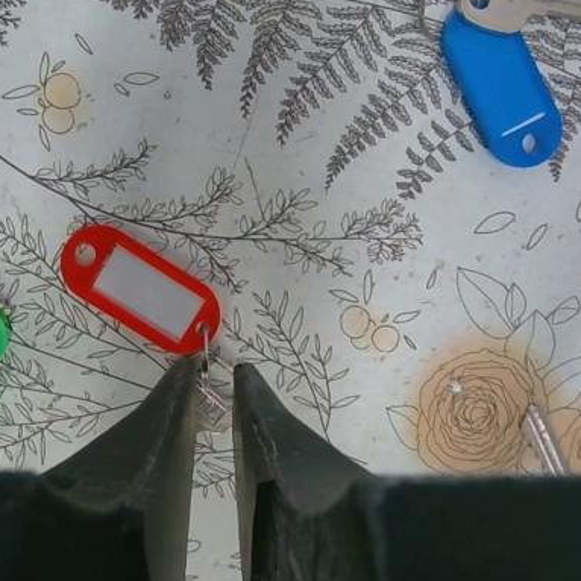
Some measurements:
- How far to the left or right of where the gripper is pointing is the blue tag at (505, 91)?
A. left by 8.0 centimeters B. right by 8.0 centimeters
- B
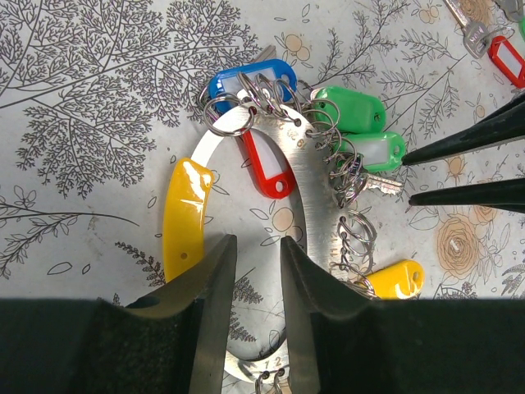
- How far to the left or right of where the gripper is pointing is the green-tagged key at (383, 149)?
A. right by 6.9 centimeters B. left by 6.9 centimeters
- A
